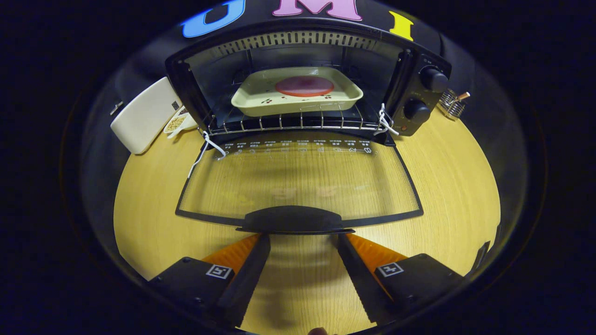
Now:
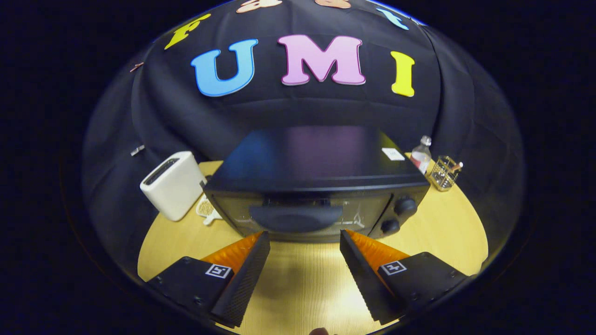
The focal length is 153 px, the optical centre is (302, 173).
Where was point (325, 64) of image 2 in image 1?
out of view
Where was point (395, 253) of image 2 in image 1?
on the gripper
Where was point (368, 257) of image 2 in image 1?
on the gripper
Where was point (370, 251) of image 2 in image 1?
on the gripper
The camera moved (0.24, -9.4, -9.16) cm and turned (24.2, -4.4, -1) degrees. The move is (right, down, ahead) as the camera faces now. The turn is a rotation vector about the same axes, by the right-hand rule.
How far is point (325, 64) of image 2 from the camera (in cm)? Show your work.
Match in image 1: out of view, so can't triangulate
Depth by eye ≈ 49.5 cm
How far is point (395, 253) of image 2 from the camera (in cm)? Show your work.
Match in image 1: it moves with the camera, so can't triangulate
Depth by eye ≈ 8.4 cm
